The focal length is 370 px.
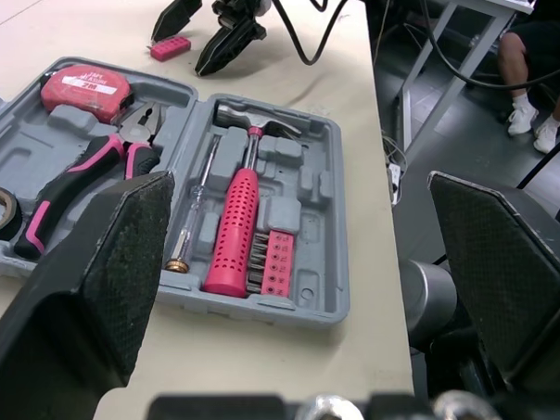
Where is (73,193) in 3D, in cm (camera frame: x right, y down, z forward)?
(-12.4, -1.0, 22.0)

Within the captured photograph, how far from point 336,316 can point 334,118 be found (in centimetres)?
23.6

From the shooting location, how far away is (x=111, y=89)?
288 millimetres

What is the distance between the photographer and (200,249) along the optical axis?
21.3 cm

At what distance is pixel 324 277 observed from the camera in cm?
22.2

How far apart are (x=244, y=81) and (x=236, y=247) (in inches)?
9.46

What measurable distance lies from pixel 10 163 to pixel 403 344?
265 millimetres

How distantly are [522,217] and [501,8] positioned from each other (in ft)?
4.026

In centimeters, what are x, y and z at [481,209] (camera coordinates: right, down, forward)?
(4.2, 0.0, 7.5)

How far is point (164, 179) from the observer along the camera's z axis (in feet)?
0.316

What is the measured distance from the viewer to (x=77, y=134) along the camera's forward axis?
0.260m

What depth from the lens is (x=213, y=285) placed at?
7.46 inches

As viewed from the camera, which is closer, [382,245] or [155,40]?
[382,245]

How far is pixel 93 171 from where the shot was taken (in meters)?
0.232

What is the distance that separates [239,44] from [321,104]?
0.341 feet

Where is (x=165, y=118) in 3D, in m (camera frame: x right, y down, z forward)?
(-0.094, -0.075, 0.300)

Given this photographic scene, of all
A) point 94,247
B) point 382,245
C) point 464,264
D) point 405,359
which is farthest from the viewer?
point 382,245

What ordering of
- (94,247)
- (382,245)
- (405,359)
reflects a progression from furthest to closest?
(382,245)
(405,359)
(94,247)

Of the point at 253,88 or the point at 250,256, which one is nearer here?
the point at 250,256

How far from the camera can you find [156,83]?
0.313 m

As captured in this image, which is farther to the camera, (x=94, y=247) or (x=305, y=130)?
(x=305, y=130)

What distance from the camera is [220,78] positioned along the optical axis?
0.384 meters

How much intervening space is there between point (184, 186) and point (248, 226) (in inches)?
1.98
